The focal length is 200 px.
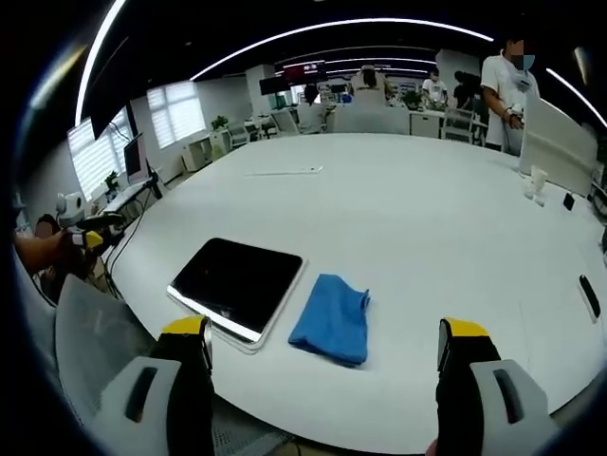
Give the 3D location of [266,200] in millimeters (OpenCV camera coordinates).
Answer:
(-124, -78, 501)

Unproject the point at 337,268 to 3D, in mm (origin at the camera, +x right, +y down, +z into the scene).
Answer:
(34, 55, 291)

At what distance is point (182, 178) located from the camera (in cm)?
380.6

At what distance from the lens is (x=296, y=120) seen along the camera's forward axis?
2.36 meters

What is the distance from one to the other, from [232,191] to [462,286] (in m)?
0.64

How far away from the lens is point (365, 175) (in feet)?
1.82

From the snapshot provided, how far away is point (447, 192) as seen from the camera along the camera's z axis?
0.43 m

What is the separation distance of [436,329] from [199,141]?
16.081 feet

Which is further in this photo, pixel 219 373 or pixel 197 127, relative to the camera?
pixel 197 127

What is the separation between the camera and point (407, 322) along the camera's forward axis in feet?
0.67

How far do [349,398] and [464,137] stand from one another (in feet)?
11.27

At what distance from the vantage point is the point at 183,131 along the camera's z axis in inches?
149.11

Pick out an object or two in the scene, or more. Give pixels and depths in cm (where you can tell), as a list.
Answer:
- mirror (236, 282)
- blue cloth (331, 317): 20.9 cm
- white chair (101, 337)

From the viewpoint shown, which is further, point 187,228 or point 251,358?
point 187,228

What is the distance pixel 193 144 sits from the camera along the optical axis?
366.9 centimetres

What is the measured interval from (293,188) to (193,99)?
5.65 m

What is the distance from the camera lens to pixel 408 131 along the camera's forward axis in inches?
39.75
